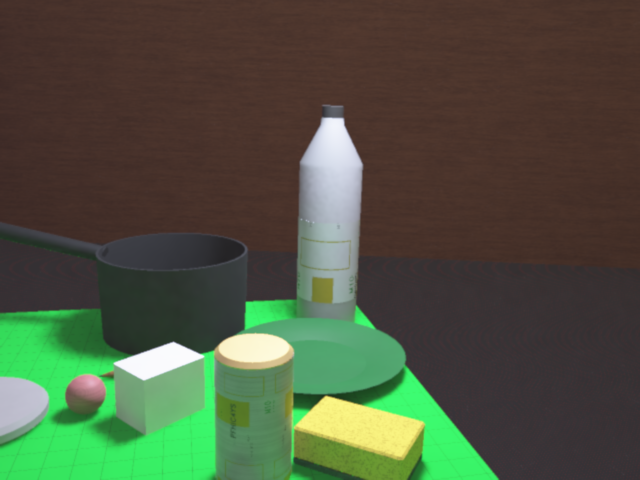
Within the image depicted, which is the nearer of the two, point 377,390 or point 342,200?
point 377,390

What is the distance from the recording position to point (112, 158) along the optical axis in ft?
13.083

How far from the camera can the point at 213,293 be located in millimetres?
769

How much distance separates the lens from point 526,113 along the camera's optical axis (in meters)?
3.739

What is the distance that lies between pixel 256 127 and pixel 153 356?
335.6cm

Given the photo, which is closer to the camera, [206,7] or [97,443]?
[97,443]

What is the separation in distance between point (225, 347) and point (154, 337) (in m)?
0.284

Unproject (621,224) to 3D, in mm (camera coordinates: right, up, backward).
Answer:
(1902, 98, -3855)

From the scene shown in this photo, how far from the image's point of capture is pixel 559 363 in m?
2.476

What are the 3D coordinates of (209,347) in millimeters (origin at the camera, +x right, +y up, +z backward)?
(-142, -138, -784)

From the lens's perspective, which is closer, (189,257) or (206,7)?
(189,257)

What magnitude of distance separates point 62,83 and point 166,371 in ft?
12.433

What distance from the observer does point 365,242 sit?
4.000 metres

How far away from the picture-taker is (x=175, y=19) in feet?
12.320

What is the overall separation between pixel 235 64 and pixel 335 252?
319.5 cm

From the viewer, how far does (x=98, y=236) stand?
4.121m

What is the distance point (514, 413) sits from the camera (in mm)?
2074
